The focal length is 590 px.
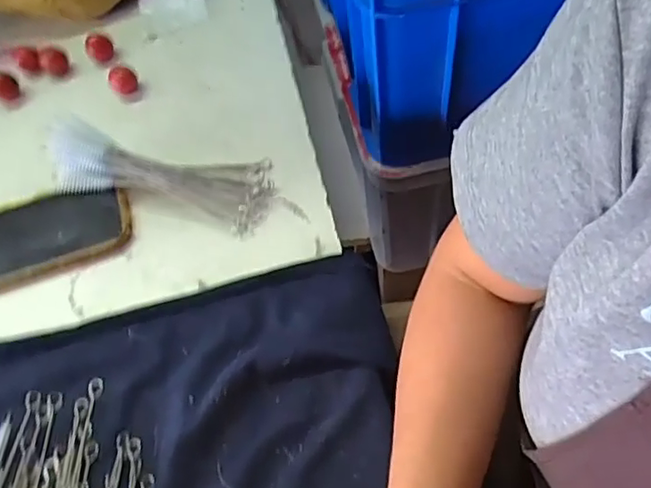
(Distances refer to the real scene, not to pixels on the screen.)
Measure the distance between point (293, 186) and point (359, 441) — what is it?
227 mm

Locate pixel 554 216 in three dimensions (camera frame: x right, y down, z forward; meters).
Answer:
(0.109, -0.013, 0.280)

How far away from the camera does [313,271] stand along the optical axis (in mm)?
482

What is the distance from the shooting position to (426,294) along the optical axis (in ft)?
1.213

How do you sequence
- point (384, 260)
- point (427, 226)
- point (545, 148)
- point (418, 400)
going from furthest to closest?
point (384, 260), point (427, 226), point (418, 400), point (545, 148)

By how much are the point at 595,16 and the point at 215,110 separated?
0.425m

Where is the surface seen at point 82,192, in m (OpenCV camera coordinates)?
(-0.214, -0.045, 0.525)

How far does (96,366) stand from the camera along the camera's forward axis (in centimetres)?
46.1

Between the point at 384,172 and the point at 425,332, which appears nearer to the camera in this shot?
the point at 425,332

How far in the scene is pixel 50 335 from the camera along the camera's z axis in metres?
0.474

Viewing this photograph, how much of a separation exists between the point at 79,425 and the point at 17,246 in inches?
6.93

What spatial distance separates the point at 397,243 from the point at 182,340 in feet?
1.232

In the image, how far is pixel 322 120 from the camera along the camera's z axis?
3.471 ft

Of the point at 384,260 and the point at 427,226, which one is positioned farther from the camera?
the point at 384,260

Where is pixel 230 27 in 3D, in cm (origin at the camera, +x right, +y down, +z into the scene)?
(-10.0, -22.8, 62.7)

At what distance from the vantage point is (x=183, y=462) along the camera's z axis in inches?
16.38

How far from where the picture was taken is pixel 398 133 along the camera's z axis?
595mm

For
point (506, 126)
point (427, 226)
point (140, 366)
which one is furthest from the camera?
point (427, 226)

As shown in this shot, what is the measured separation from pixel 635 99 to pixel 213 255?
13.89 inches

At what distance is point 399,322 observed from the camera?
1.733ft

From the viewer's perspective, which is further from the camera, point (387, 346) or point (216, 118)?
point (216, 118)

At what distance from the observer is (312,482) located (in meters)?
0.403

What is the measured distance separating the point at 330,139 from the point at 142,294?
62.4 cm
